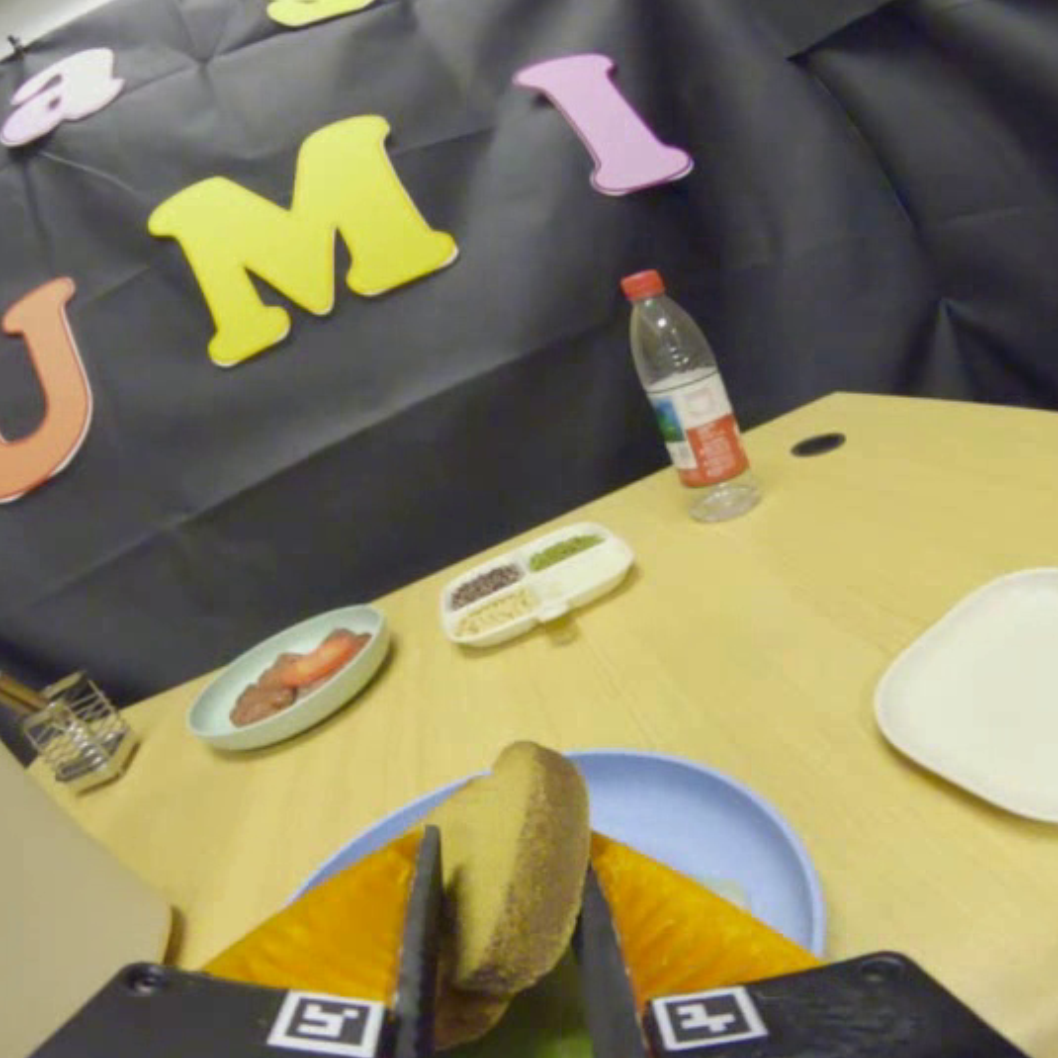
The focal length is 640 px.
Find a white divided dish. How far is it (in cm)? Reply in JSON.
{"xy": [538, 580], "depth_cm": 53.4}
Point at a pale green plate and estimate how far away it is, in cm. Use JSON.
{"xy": [291, 679], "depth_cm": 52.4}
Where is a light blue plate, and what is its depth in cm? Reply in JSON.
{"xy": [705, 825], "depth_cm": 20.3}
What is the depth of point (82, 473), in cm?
71.7
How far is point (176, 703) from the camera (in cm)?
63.7
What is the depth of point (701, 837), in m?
0.201
